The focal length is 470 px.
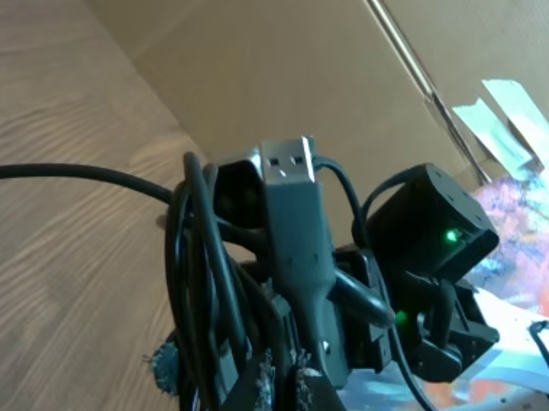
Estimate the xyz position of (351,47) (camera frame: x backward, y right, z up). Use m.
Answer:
(-0.849, 0.139, 0.285)

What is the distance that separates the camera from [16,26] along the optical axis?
671 millimetres

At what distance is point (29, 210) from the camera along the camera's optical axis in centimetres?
51.6

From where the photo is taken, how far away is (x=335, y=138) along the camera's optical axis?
0.922 metres

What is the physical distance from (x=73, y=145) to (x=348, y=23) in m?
0.506

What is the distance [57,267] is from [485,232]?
0.427 meters

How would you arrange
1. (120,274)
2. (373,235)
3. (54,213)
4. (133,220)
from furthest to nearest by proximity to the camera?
1. (133,220)
2. (120,274)
3. (54,213)
4. (373,235)

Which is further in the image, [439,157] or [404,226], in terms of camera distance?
[439,157]

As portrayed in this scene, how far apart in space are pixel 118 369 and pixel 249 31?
61.9 centimetres

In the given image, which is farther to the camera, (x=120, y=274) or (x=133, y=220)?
(x=133, y=220)

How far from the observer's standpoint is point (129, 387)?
500 millimetres

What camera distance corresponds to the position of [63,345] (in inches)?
18.17

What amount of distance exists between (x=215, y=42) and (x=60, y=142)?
0.377 metres

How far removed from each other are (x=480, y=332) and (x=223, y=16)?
718mm

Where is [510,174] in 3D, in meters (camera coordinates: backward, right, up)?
(-0.912, 0.467, 0.061)

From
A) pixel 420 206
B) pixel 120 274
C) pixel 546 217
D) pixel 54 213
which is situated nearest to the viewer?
pixel 420 206

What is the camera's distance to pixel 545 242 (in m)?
0.972

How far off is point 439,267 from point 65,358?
1.189ft

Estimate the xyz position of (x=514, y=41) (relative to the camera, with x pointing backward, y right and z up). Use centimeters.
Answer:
(-81.3, 42.3, 28.9)

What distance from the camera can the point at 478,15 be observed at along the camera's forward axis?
0.804 m

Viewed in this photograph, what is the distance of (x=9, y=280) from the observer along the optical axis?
451 millimetres

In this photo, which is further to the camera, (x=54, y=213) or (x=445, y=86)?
(x=445, y=86)

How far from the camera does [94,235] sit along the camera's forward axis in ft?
1.897
